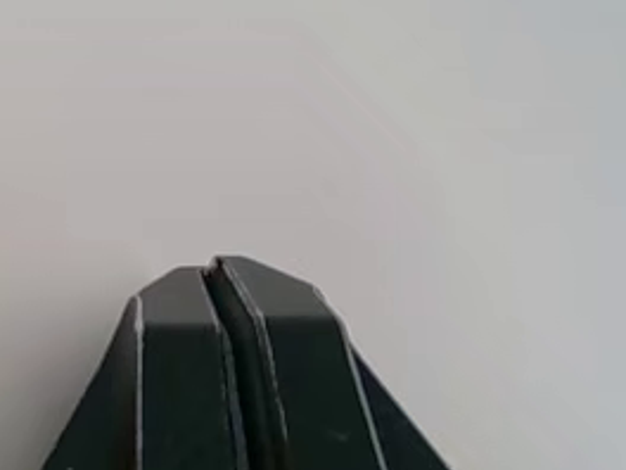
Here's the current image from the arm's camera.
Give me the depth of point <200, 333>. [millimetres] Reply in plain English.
About 72 mm from the camera.
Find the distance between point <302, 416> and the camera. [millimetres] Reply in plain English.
Its depth is about 65 mm.
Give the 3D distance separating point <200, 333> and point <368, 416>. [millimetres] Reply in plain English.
Close to 14 mm.
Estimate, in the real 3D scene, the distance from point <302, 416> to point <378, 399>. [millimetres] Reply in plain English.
My estimate is 7 mm.
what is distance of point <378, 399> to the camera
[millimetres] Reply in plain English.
69 mm or so.
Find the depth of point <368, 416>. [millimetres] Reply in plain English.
67 mm, roughly.
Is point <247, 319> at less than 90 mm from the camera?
yes
